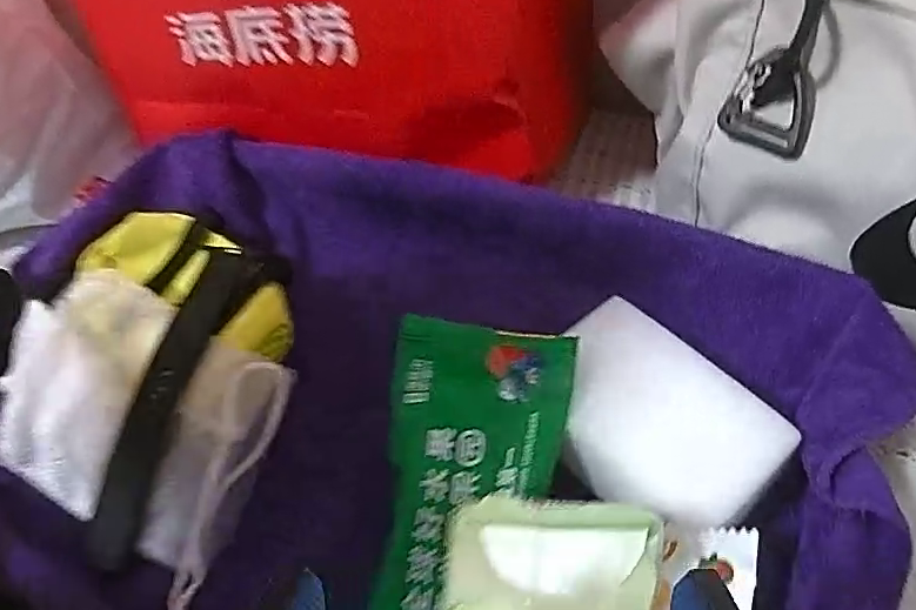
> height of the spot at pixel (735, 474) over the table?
Approximately 3.6 cm.
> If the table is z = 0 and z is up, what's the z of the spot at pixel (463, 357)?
Approximately 3.8 cm.
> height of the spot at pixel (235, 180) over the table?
Approximately 3.0 cm.
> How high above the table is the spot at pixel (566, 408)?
Approximately 3.4 cm.
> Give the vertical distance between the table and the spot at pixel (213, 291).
Approximately 3.3 cm.
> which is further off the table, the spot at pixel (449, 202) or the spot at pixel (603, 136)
The spot at pixel (449, 202).
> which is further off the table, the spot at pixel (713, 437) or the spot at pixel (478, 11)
The spot at pixel (478, 11).
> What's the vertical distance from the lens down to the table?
Approximately 21.5 cm.
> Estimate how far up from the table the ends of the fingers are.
Approximately 8.8 cm.
